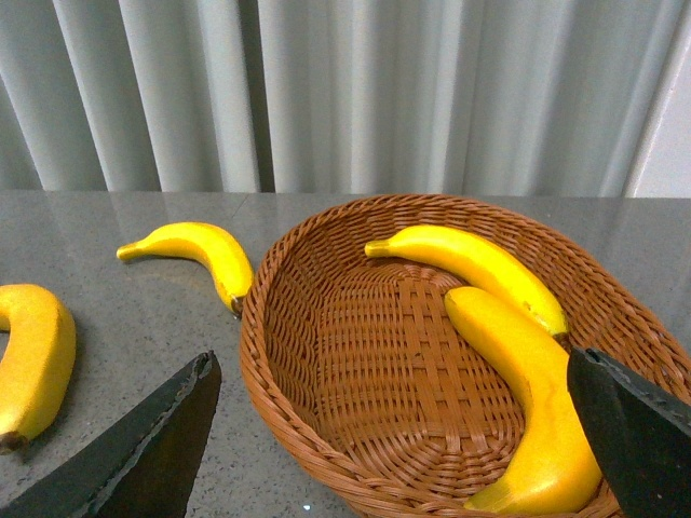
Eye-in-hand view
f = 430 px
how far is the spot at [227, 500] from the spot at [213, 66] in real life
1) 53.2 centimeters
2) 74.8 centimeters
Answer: 1) 53.2 centimeters
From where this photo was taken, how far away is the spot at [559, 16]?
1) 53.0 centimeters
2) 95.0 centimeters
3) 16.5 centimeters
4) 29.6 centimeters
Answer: 1) 53.0 centimeters
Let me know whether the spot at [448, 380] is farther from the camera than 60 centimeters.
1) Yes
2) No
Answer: 2) No
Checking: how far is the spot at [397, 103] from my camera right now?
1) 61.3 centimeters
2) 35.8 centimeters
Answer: 1) 61.3 centimeters
